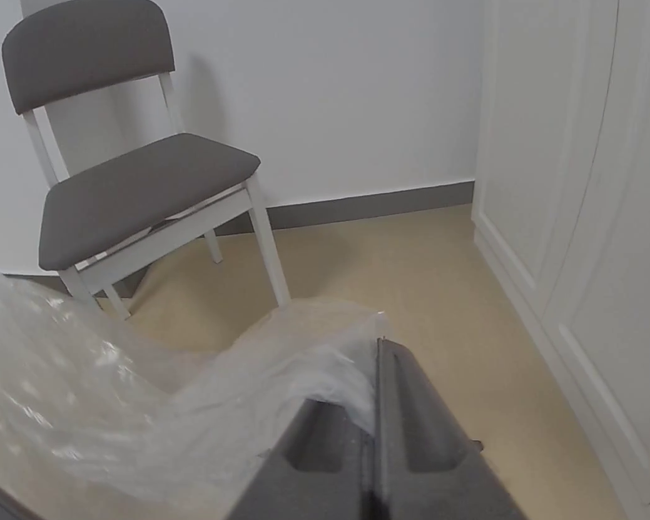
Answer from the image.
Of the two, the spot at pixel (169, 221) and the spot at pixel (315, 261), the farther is the spot at pixel (315, 261).
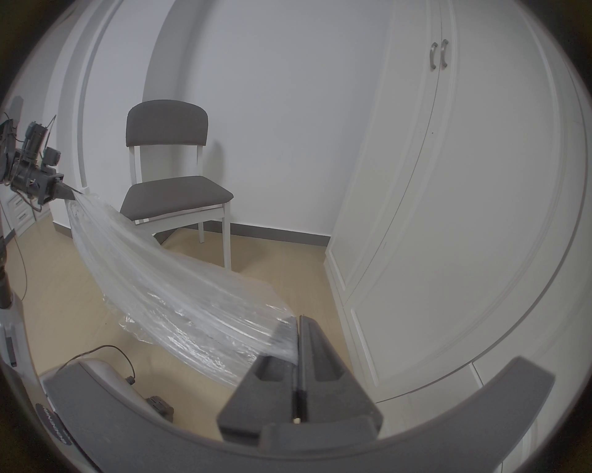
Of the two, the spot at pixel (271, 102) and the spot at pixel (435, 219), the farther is the spot at pixel (271, 102).
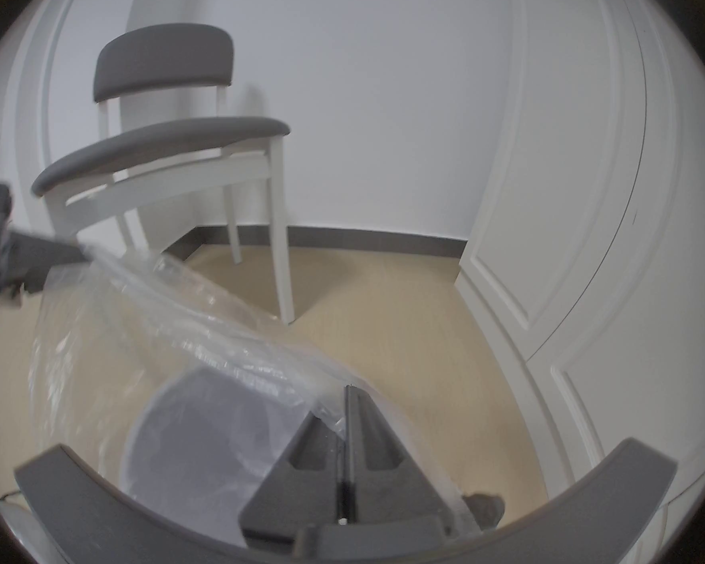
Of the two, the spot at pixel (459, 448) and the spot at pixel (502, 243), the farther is the spot at pixel (502, 243).
